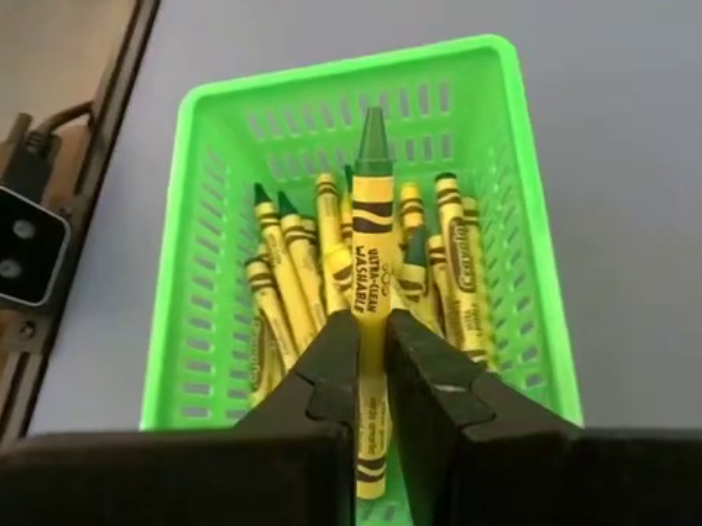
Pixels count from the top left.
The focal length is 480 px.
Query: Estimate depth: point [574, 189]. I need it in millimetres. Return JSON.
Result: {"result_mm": 189}
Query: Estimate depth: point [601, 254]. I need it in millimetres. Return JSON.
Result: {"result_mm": 178}
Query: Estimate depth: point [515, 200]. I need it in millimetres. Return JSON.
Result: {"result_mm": 135}
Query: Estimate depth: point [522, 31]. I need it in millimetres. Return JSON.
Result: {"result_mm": 218}
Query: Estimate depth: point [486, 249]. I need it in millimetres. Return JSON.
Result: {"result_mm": 166}
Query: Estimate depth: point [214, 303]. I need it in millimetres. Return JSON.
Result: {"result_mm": 160}
